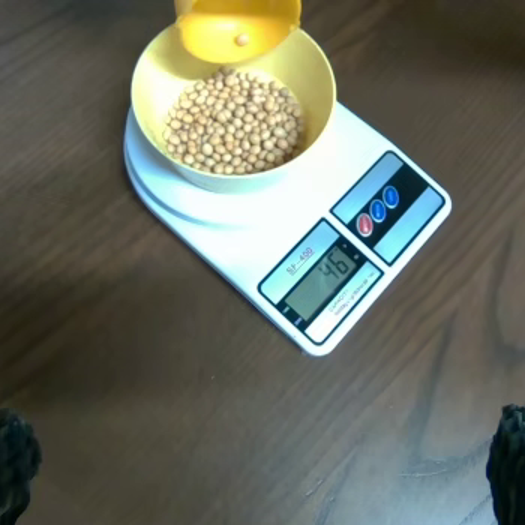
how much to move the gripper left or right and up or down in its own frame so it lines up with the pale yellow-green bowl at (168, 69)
Left 6.2 cm / up 5.1 cm
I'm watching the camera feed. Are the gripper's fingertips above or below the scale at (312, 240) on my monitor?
Below
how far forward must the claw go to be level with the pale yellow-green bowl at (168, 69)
26.2 cm
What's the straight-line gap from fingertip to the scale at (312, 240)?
23.3 cm
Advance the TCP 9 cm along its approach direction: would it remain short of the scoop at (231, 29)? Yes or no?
Yes
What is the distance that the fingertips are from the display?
22.9 cm
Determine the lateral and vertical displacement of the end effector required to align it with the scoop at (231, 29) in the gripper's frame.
Left 1.9 cm / up 7.4 cm
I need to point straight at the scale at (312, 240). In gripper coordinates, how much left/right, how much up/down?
Right 3.0 cm / down 5.1 cm
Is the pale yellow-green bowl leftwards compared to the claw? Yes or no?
Yes
